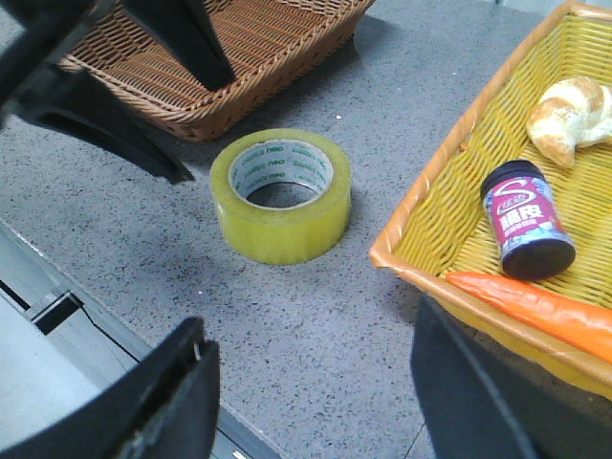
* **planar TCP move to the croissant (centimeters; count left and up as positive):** (-22.1, +1.0)
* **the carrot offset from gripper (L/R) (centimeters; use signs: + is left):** -16.2
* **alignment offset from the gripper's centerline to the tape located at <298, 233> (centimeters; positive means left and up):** (+0.8, -6.0)
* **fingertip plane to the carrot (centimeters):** 14.7
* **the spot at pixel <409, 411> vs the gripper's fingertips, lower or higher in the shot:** lower
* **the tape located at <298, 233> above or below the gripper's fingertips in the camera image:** above
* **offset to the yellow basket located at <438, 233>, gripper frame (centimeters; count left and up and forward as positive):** (-9.3, -5.9, +21.7)
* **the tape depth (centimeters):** 34.4
